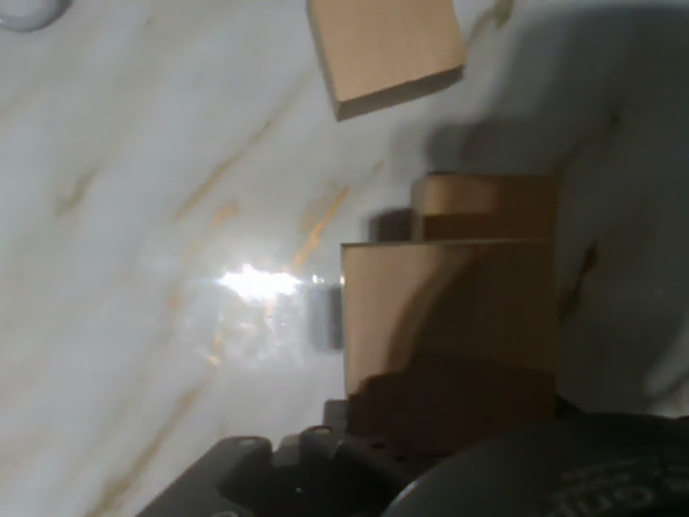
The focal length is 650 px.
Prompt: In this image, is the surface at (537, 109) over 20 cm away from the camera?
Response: Yes

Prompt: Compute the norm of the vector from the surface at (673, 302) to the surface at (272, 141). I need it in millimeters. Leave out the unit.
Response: 228

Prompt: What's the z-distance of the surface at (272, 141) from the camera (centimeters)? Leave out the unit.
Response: 34.1

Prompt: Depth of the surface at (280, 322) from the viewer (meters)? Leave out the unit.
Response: 0.345

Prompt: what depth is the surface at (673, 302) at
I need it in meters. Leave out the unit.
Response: 0.348

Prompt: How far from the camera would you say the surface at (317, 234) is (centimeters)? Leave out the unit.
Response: 34.4

